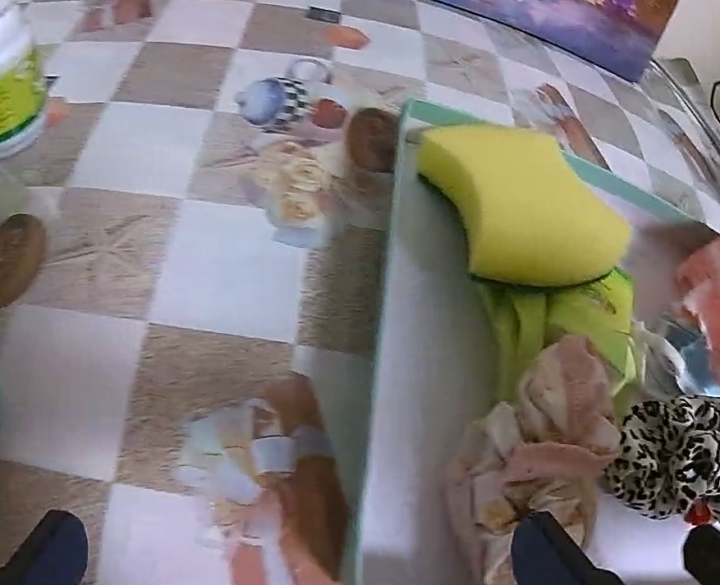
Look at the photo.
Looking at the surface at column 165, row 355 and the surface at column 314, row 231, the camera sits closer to the surface at column 165, row 355.
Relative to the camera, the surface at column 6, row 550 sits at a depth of 13.2cm.
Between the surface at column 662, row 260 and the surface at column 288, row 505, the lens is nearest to the surface at column 288, row 505.
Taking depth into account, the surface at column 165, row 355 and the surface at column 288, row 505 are 7.6cm apart.
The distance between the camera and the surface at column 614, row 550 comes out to 19.0cm.
